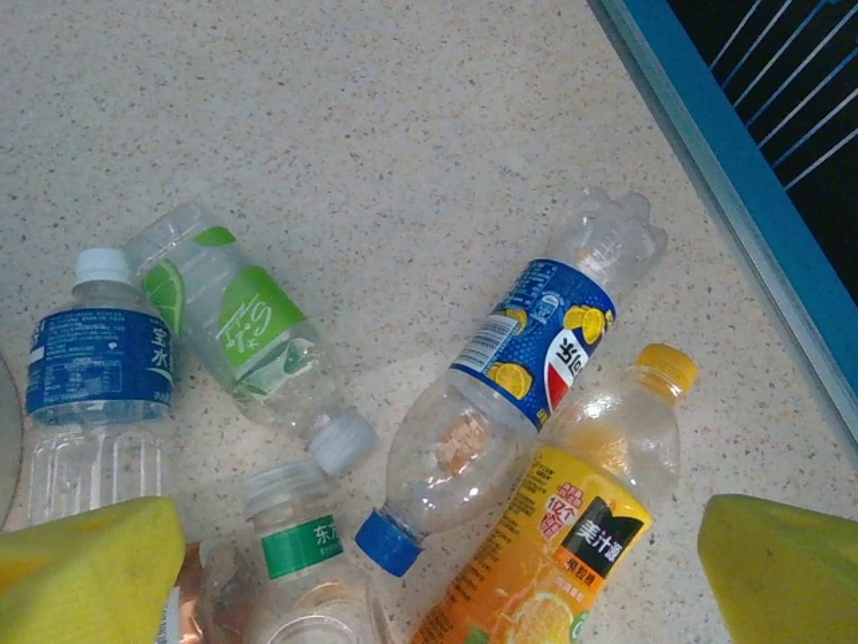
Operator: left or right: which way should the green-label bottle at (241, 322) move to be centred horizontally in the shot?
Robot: right
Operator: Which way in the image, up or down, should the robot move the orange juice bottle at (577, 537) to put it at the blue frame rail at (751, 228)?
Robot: up
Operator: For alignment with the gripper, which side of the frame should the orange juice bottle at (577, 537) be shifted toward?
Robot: left
